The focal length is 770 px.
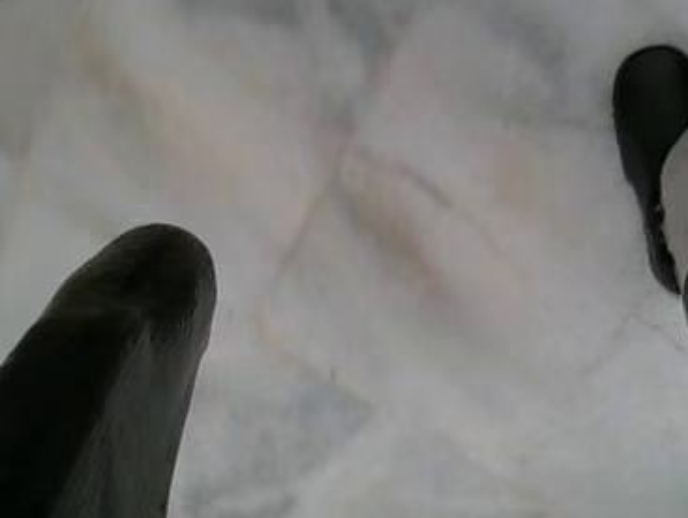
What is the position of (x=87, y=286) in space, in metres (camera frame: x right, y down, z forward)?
(-0.027, 0.003, 0.081)

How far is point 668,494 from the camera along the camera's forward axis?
634mm

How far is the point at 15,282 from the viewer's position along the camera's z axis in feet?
2.583

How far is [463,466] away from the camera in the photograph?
0.682 meters

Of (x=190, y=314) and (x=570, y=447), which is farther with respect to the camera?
(x=570, y=447)

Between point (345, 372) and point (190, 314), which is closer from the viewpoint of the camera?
point (190, 314)

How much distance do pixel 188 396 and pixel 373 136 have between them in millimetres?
541

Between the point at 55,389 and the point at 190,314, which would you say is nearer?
the point at 55,389

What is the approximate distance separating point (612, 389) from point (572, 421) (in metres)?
0.045

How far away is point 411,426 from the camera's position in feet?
2.254

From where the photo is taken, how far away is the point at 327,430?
713mm

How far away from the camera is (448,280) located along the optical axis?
64.1 centimetres

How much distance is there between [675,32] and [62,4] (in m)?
0.513

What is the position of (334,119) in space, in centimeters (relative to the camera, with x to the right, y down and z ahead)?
(-0.7, -11.6, 63.1)

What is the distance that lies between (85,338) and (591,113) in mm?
560

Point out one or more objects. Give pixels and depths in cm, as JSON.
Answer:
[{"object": "marble floor", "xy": [409, 256], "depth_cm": 64.6}]

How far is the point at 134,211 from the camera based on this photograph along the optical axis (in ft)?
2.328

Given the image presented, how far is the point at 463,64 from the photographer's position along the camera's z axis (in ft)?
1.935
